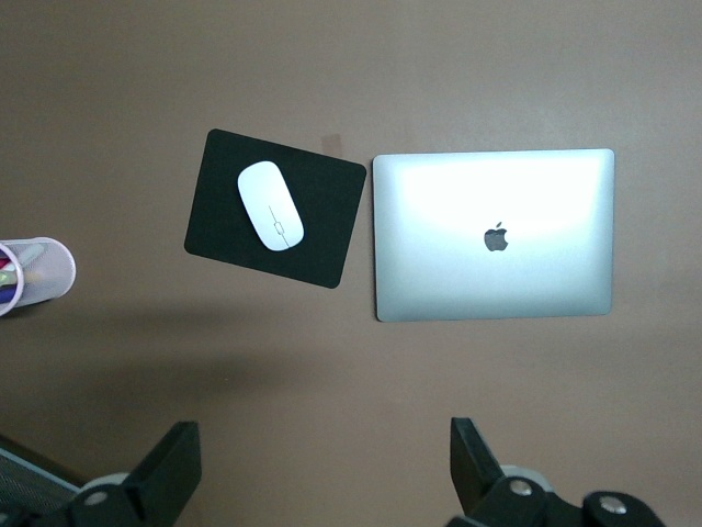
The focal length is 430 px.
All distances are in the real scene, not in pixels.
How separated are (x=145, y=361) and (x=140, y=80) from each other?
0.360 meters

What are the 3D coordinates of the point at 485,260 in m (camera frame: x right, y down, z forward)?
(0.167, -0.010, 0.541)

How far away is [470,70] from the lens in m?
0.524

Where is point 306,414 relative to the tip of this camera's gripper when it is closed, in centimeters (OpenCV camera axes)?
(-5.4, 13.3, 40.2)

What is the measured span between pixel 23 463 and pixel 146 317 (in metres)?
0.237

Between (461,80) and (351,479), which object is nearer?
(461,80)

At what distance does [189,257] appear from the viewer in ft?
1.795

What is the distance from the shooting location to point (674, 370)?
0.559m

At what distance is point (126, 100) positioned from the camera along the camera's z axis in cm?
52.9

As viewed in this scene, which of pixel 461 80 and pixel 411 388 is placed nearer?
pixel 461 80

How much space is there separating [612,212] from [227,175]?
1.609 ft

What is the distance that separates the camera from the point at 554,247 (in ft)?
1.769

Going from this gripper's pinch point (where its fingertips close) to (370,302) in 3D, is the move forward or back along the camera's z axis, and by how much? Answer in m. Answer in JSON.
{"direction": "forward", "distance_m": 0.388}

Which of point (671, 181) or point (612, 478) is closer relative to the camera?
point (671, 181)

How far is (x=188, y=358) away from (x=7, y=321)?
0.244 m

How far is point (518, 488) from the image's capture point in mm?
103

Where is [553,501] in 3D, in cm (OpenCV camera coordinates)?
(4.9, 5.7, 10.3)

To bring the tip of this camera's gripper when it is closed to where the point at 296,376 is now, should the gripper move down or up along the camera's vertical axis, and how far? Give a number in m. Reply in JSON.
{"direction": "down", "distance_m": 0.080}

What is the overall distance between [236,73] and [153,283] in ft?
0.945

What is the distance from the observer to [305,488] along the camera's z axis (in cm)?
57.6

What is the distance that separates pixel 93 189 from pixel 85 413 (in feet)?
0.981

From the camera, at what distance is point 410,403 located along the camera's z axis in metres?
0.565

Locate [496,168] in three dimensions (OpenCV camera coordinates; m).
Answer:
(0.178, -0.125, 0.530)

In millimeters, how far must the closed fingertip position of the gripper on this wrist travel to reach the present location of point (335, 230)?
395

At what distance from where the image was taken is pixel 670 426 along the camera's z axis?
1.859ft
